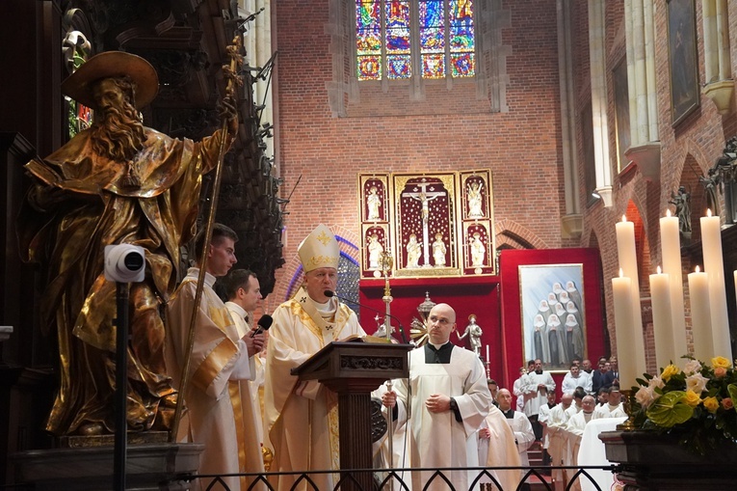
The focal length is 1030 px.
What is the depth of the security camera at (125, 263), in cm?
304.1
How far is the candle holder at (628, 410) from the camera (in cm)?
432.0
